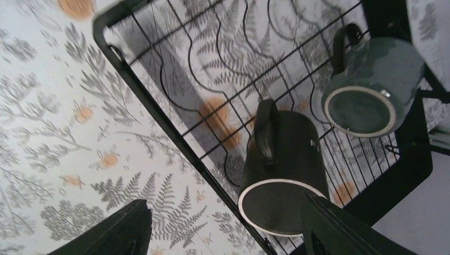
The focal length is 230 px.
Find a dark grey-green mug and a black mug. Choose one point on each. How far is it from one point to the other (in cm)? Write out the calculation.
Dark grey-green mug: pixel (371, 90), depth: about 22.4 cm
Black mug: pixel (283, 173), depth: about 19.0 cm
Offset in the image plane: about 12.2 cm
Depth offset = 22.4 - 19.0 = 3.4 cm
Total distance = sqrt(offset in the image plane^2 + depth offset^2) = sqrt(12.2^2 + 3.4^2) = 12.7 cm
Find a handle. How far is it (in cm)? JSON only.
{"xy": [267, 114], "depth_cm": 21.8}
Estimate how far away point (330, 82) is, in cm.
25.6
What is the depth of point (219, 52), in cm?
26.5
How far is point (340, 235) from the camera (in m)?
0.068
